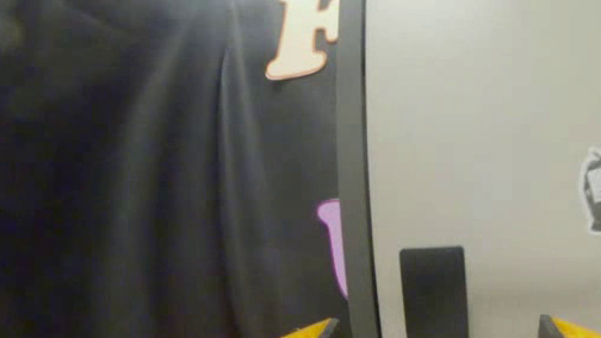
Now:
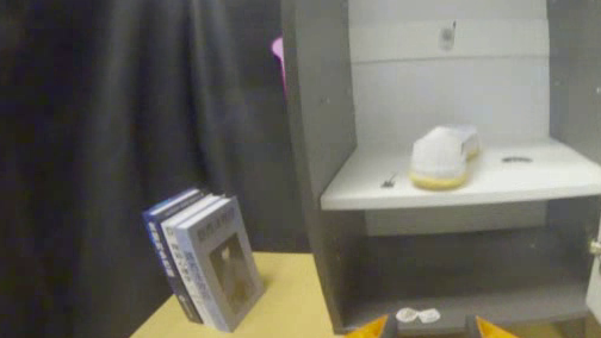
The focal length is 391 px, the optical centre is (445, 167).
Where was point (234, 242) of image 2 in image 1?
out of view
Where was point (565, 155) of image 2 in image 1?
out of view
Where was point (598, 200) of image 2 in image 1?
out of view
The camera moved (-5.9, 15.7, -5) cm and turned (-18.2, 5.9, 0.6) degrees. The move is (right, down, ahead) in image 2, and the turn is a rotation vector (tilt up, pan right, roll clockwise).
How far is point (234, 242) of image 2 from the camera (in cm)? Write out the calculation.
In image 1: out of view, so can't triangulate
Depth: about 64.2 cm
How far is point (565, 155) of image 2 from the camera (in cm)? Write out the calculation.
In image 1: out of view, so can't triangulate
Depth: about 55.9 cm
